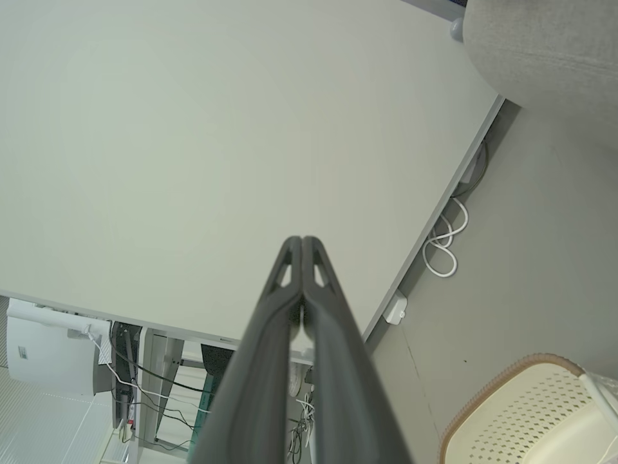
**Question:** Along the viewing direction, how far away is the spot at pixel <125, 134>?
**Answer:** 66.6cm

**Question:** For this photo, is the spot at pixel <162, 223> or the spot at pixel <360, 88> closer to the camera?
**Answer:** the spot at pixel <360, 88>

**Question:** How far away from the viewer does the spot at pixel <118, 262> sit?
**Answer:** 83.1cm

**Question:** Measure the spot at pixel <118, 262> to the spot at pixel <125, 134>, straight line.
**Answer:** 35.5cm

